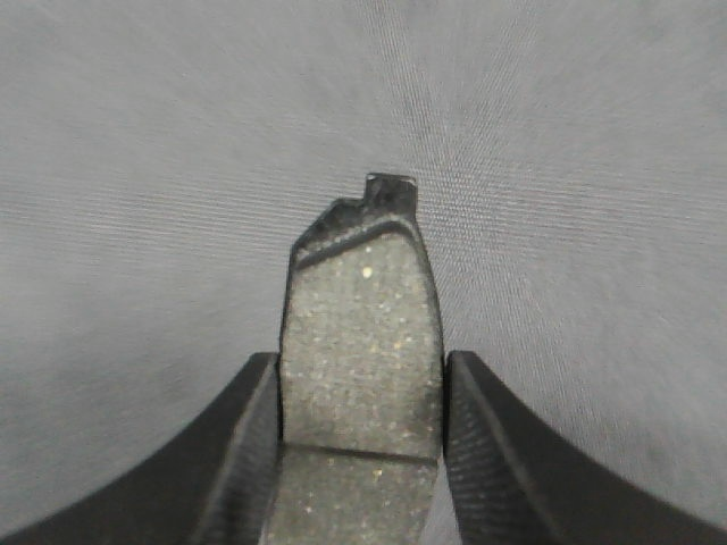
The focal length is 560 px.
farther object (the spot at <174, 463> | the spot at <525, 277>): The spot at <525, 277>
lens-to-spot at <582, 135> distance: 25.8 centimeters
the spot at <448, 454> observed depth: 11.2 centimeters
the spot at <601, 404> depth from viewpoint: 25.7 centimeters
